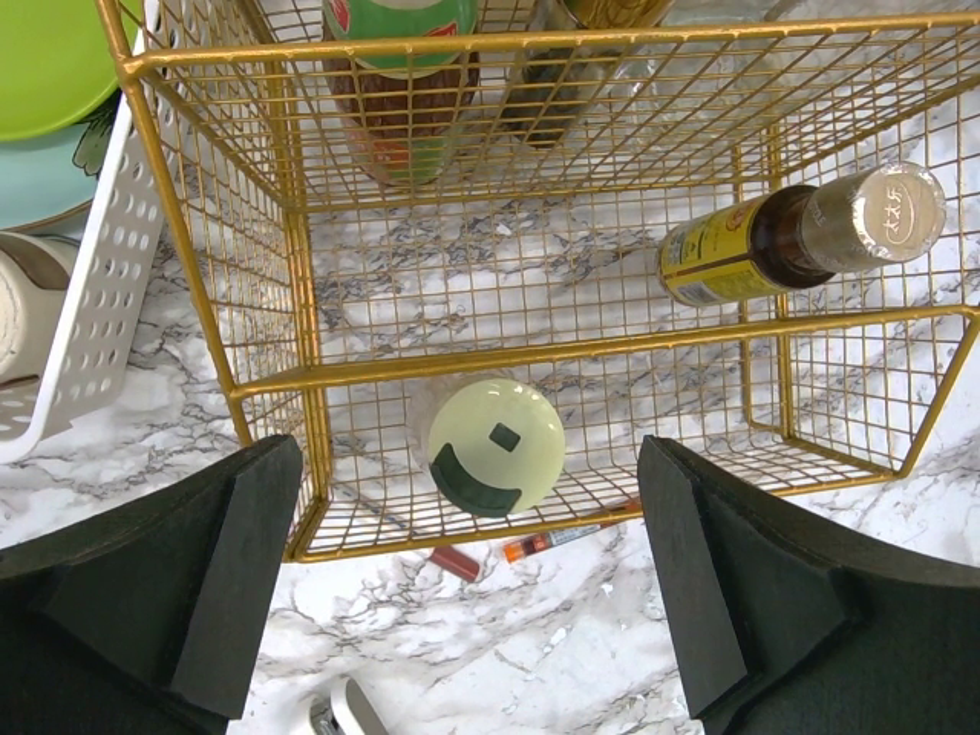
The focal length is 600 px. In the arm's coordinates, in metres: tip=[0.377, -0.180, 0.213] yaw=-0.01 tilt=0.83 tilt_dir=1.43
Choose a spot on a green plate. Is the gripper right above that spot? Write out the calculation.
Green plate: pixel (55, 62)
Spot straight below the gripper: (454, 424)
Error right in the image ~ -0.184 m
Error up in the image ~ 0.163 m
Image right, in the arm's axes = (cos(yaw), sin(yaw)) = (cos(-0.01), sin(-0.01)) = (1.000, -0.010)
Image up, in the arm's axes = (-sin(yaw), cos(yaw)) = (0.010, 1.000)
Move = error right * image right + error up * image up = -0.184 * (1.000, -0.010) + 0.163 * (0.010, 1.000) = (-0.182, 0.165) m
New position = tip + move = (0.377, -0.180) + (-0.182, 0.165) = (0.195, -0.015) m
Distance to move = sqrt((-0.182)**2 + 0.165**2) = 0.246 m
Lined up (within 0.02 m)? 0.246 >= 0.02, so no
